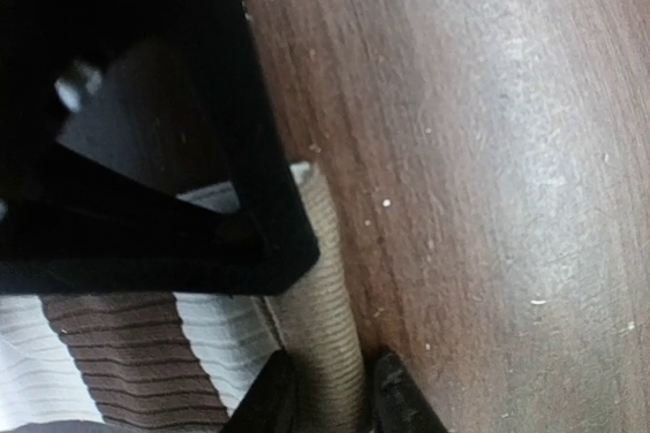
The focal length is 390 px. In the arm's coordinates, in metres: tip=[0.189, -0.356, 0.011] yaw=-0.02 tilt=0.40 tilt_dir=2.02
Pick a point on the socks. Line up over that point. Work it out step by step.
Socks: pixel (322, 329)
Spot straight below the gripper: (335, 369)
Gap right in the picture ≈ -0.001 m
Gap up in the picture ≈ 0.015 m
Picture right, in the arm's axes = (cos(yaw), sin(yaw)) = (cos(-0.02), sin(-0.02)) = (1.000, -0.020)
Picture up, in the arm's axes = (-sin(yaw), cos(yaw)) = (0.020, 1.000)
Move = gap right × picture right + gap up × picture up = -0.001 × (1.000, -0.020) + 0.015 × (0.020, 1.000) = (-0.001, 0.015) m
Goal = tip + move = (0.189, -0.356) + (-0.001, 0.015) = (0.188, -0.341) m
Length of the move = √((-0.001)² + 0.015²) = 0.015 m
Lined up already (within 0.02 m)? 0.015 < 0.02, so yes
